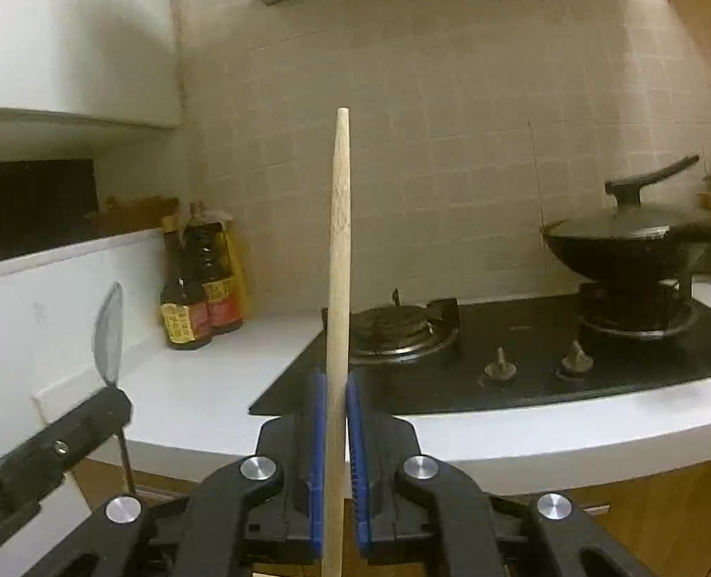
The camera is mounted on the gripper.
<question>I'm wondering how far the surface at (451, 17) is from the surface at (198, 451). Answer in m.</question>
<answer>around 0.954 m</answer>
<question>I need to know: is the surface at (291, 33) nearer the camera than the surface at (198, 451) is? (Y/N)</question>
<answer>N</answer>
<question>Say the depth of the surface at (420, 206). Answer in m.</question>
<answer>around 0.924 m</answer>
<question>What's the z-distance of the surface at (70, 237) from the camera in m?</question>
<answer>around 0.975 m</answer>
<question>what's the real distance the surface at (278, 554) to the surface at (420, 206)
Answer in m.</question>
<answer>around 0.901 m</answer>
<question>Please compute the straight-line distance between the surface at (70, 237) and the surface at (291, 33). Answer in m.</question>
<answer>around 0.782 m</answer>
